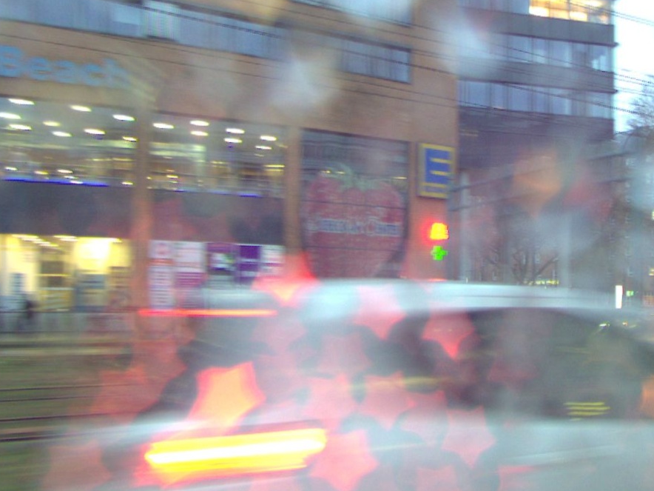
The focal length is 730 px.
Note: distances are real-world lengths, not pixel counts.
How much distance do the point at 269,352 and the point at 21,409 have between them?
891 cm

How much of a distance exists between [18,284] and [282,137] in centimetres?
1457

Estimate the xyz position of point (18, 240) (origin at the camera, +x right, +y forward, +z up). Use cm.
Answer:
(-1409, 3528, 16)

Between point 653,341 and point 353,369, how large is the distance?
1115mm

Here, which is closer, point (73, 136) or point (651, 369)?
point (651, 369)

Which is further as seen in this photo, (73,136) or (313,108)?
(73,136)

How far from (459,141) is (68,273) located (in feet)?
82.6

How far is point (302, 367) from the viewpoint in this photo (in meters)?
2.33

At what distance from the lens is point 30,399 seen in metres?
11.0

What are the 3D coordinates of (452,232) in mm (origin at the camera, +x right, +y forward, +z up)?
(7626, 43521, 788)

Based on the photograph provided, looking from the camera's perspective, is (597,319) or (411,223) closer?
(597,319)

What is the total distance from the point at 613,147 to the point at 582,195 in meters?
2.49

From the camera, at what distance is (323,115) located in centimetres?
629

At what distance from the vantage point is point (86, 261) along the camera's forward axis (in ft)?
118

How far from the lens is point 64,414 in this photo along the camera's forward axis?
31.6ft

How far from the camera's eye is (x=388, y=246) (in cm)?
4193

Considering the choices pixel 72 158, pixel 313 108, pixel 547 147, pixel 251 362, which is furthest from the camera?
pixel 547 147

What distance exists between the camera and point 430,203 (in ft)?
141

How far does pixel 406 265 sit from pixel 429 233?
7.86 ft

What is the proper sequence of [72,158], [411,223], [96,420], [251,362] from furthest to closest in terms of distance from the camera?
1. [411,223]
2. [72,158]
3. [96,420]
4. [251,362]

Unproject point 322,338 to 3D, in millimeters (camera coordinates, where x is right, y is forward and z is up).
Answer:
(-11, 2392, -294)

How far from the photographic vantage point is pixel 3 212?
115ft

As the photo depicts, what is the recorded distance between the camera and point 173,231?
123ft
